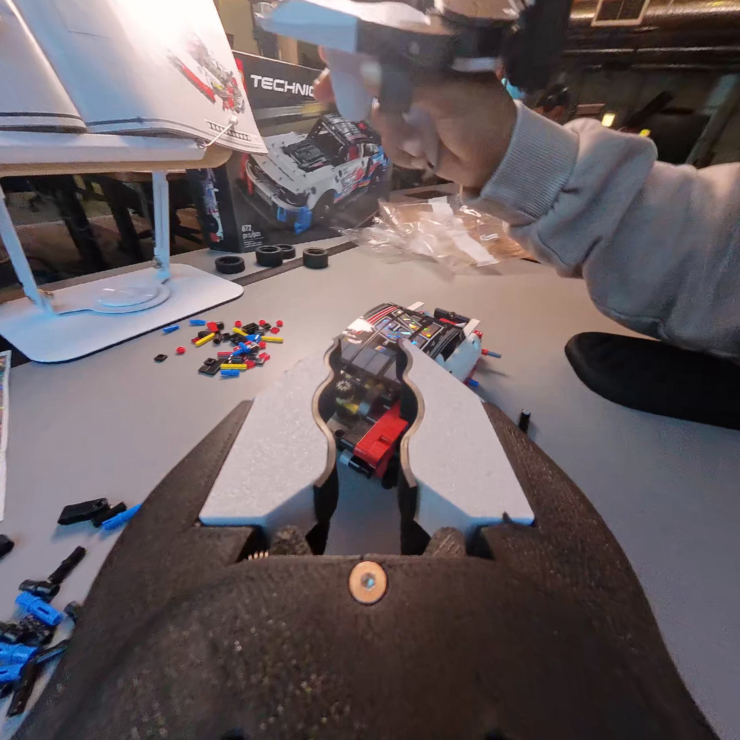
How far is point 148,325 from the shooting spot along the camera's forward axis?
1.097 ft

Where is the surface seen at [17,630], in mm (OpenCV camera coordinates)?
(-153, 113, 134)

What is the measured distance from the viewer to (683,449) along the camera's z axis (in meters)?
0.26

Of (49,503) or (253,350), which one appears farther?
(253,350)

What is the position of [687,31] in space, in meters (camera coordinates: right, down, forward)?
(4.251, -4.534, 4.153)

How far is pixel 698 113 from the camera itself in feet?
13.65

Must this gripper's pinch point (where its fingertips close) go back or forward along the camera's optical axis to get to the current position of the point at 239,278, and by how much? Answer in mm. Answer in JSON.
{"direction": "forward", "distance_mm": 311}

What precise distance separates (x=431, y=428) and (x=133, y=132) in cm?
38.2

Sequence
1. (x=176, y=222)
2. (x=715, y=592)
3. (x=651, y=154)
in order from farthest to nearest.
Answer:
(x=176, y=222), (x=651, y=154), (x=715, y=592)

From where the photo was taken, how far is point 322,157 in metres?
0.57

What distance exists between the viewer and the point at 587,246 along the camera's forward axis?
27.3cm

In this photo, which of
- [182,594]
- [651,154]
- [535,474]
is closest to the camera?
[182,594]

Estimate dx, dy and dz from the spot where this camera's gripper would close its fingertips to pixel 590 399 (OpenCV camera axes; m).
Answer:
(0.214, 0.043, 0.149)

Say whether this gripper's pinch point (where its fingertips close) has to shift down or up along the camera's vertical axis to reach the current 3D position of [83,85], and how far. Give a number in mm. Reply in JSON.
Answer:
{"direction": "up", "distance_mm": 216}

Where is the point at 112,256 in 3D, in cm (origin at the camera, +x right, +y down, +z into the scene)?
(-158.5, -70.1, 191.1)

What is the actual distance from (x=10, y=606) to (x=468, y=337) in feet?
1.06

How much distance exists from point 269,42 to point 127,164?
37.2 cm

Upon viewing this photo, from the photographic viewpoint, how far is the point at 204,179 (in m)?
0.48

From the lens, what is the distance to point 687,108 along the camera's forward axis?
4361mm

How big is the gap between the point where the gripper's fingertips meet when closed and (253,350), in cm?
20.1

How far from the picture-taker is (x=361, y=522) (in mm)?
189

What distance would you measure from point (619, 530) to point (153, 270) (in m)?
0.58

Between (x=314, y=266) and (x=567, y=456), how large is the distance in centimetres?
43.9

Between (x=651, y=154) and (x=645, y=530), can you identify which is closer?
(x=645, y=530)

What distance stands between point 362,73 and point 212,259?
1.336ft

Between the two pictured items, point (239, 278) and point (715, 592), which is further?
point (239, 278)

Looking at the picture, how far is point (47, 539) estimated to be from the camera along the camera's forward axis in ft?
0.55
